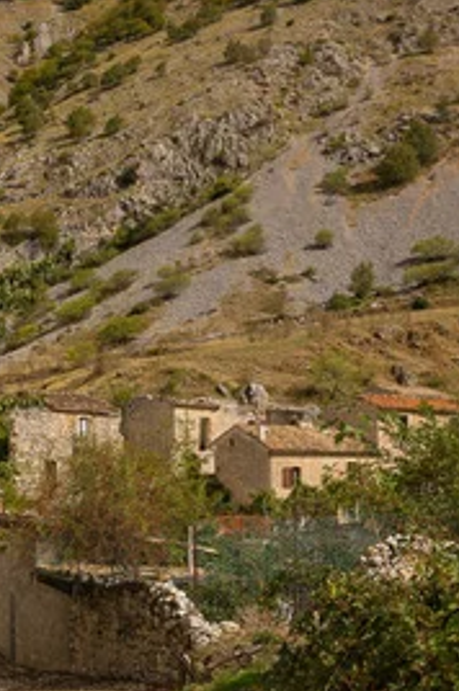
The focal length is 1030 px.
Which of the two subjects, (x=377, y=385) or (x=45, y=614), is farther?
(x=377, y=385)

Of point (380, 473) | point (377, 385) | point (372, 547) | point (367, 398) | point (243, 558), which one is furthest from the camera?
point (377, 385)

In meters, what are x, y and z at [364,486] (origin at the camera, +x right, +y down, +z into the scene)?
(2.02, 2.12, 15.46)

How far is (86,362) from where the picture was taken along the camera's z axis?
73961mm

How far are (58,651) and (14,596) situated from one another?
394 centimetres

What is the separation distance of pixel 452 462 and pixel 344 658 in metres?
5.75

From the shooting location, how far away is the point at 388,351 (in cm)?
7040

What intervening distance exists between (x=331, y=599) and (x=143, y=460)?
28.6 m

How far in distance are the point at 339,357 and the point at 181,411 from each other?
55.2ft

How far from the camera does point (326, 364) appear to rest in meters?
65.9

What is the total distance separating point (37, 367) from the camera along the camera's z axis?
75.5m

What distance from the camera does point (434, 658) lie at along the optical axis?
650 centimetres

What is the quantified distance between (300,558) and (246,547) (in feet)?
9.50

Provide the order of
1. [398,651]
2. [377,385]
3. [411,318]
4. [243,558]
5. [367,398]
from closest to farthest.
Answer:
[398,651], [243,558], [367,398], [377,385], [411,318]

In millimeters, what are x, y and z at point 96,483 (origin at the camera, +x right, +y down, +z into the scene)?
(-3975, 4139, 30500)

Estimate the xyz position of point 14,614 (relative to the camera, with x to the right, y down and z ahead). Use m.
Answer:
(-6.46, 8.09, 30.04)

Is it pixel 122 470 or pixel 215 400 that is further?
pixel 215 400

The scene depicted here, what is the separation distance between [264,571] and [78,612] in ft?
19.1

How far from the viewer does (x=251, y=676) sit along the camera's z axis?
17266 mm

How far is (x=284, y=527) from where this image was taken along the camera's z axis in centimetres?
2414

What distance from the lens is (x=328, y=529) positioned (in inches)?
917

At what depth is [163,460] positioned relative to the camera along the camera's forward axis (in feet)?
133

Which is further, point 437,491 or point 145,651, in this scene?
point 145,651
